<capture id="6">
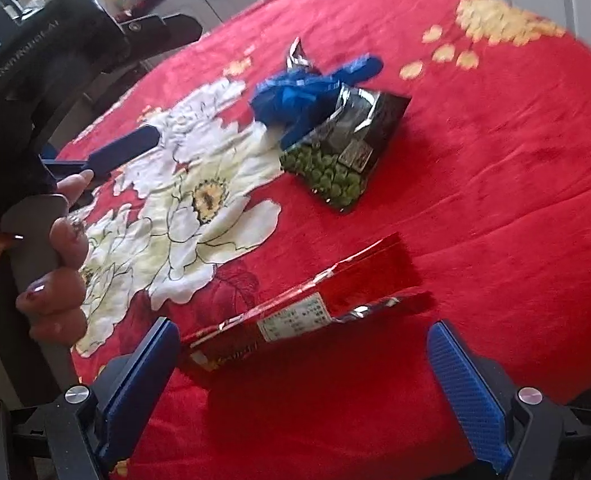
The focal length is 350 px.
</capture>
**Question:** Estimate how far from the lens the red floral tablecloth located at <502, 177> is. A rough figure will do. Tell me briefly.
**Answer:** The red floral tablecloth located at <502, 177> sits about 13 cm away.

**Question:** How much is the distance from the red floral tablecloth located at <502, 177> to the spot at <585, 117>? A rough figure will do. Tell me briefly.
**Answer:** Close to 6 cm.

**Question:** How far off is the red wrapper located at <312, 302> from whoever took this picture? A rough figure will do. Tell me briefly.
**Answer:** Its depth is about 13 cm.

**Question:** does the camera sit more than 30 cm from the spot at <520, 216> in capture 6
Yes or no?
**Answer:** no

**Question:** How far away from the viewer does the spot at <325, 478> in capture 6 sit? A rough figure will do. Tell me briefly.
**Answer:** Maybe 11 cm.

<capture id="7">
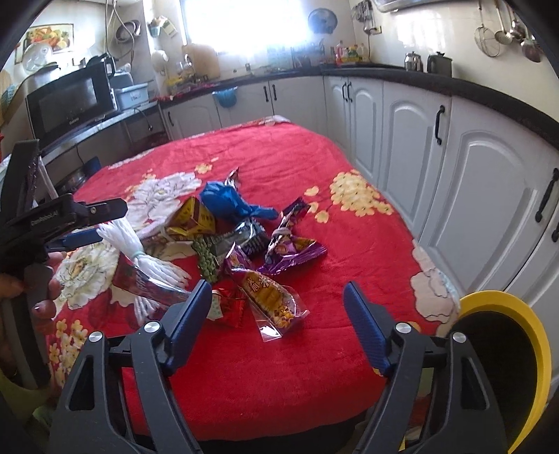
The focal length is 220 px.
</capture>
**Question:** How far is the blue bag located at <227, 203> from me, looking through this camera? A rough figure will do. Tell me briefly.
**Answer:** Approximately 21 cm.

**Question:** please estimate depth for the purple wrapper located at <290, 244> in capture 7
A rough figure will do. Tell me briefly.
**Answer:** Estimated at 18 cm.

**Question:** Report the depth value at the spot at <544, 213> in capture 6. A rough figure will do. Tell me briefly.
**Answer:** 11 cm.

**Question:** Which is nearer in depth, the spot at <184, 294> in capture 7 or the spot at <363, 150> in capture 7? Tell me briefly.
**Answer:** The spot at <184, 294> in capture 7.

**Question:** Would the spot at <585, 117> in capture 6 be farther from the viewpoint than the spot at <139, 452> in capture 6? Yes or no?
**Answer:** no

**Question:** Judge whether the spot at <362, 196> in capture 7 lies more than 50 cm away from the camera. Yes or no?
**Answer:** no

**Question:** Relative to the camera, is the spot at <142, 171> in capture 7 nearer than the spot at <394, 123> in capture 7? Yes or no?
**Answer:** yes

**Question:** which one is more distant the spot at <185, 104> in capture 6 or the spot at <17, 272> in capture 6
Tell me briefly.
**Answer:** The spot at <185, 104> in capture 6 is further.

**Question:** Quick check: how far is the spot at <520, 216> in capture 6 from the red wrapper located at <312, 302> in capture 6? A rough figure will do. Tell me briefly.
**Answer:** Roughly 9 cm.

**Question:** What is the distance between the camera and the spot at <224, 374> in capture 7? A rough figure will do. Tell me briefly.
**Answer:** Estimated at 12 cm.

